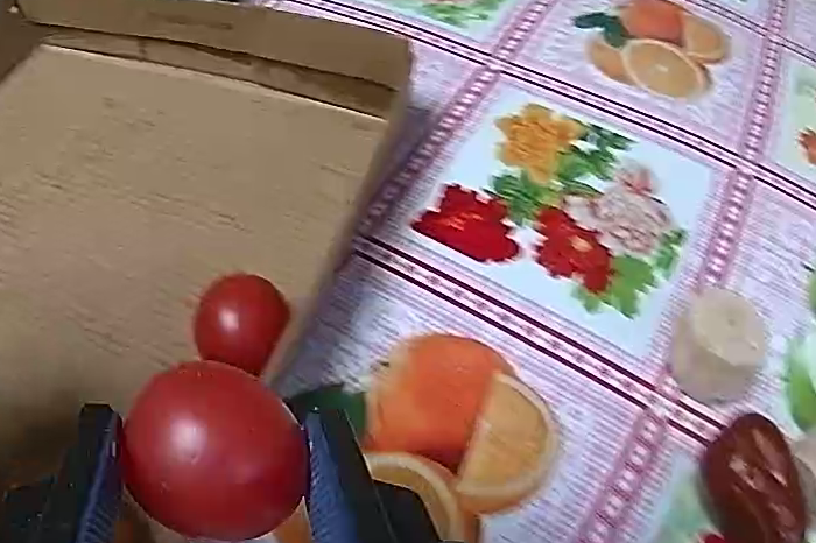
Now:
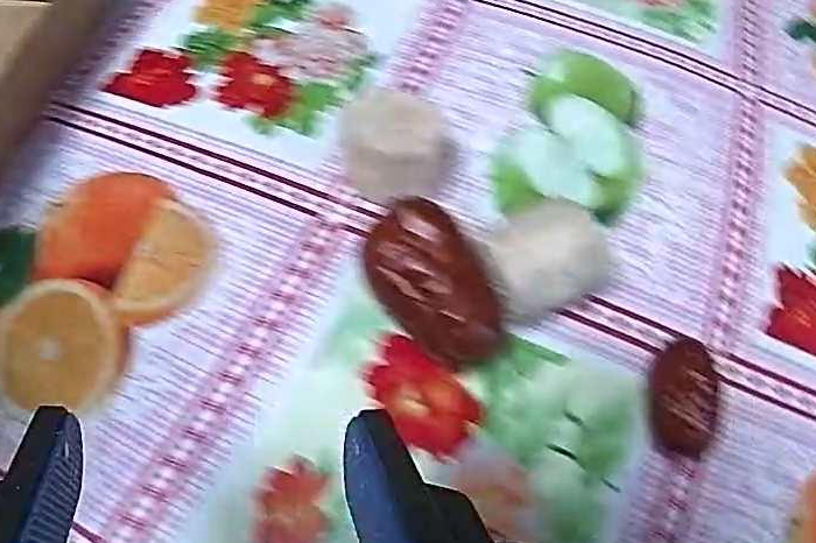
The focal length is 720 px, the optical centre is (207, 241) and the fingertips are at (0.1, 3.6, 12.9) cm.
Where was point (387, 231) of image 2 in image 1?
[733, 445]
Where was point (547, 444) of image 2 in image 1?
out of view
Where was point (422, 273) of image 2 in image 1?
[763, 492]
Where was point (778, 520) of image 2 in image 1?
out of view
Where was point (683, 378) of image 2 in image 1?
out of view
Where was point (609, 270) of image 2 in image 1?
out of view
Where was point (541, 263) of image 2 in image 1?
out of view
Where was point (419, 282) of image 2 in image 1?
[761, 501]
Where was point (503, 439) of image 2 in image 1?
out of view
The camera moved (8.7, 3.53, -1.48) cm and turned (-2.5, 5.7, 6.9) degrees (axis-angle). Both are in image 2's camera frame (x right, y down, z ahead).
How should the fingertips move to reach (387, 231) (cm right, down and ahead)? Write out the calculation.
Same point in image 1: (733, 445)
Lens distortion: too large to triangulate
Depth ≈ 17.8 cm
Right of the camera = (x - centre x) × depth / focal length = (387 - 207) × 17.8 / 720 = 4.5 cm
Down from the camera = (y - centre y) × depth / focal length = (231 - 241) × 17.8 / 720 = -0.2 cm
From the fingertips = (right, down, depth) - fingertips = (4.5, -0.2, 17.8) - (0.1, 3.6, 12.9) = (4.4, -3.8, 4.9) cm
Between the fingers? no
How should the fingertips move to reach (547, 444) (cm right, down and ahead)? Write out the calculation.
Same point in image 1: out of view, so can't triangulate
Depth ≈ 16.2 cm
Right of the camera ≈ 8.6 cm
Down from the camera ≈ 5.1 cm
From the fingertips = (right, down, depth) - fingertips = (8.6, 5.1, 16.2) - (0.1, 3.6, 12.9) = (8.5, 1.5, 3.3) cm
Between the fingers? no
